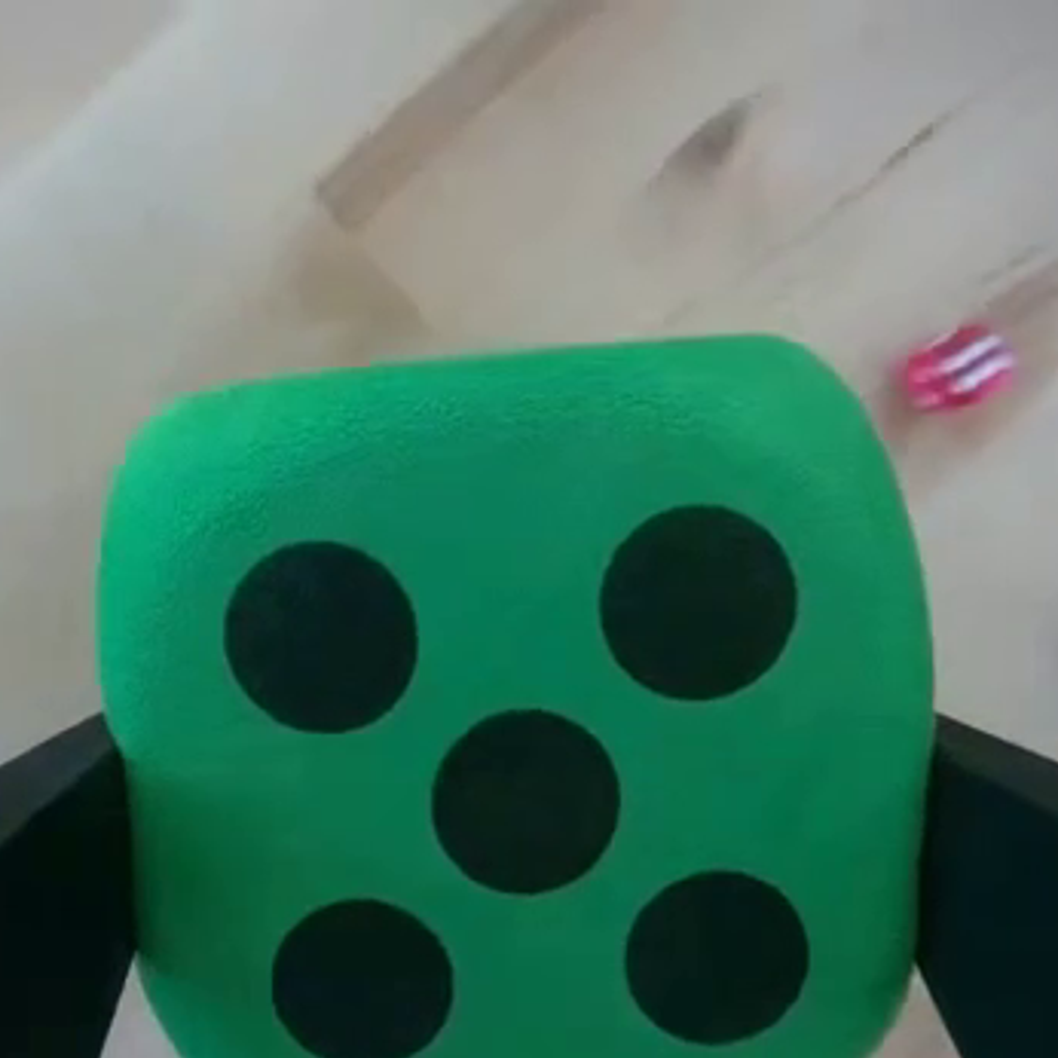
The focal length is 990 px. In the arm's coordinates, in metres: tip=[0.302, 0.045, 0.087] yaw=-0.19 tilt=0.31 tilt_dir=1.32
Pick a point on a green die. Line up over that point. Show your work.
Green die: at (518, 613)
Spot straight below the gripper: (519, 732)
Offset right in the image ≈ -0.002 m
Offset up in the image ≈ 0.015 m
Image right, in the arm's axes = (cos(yaw), sin(yaw)) = (cos(-0.19), sin(-0.19)) = (0.982, -0.189)
Image up, in the arm's axes = (-sin(yaw), cos(yaw)) = (0.189, 0.982)
Move = offset right × image right + offset up × image up = -0.002 × (0.982, -0.189) + 0.015 × (0.189, 0.982) = (0.001, 0.015) m
Target = tip + move = (0.302, 0.045) + (0.001, 0.015) = (0.303, 0.060) m
Distance to move = √(0.001² + 0.015²) = 0.015 m
Lined up already (within 0.02 m)? 0.015 < 0.02, so yes
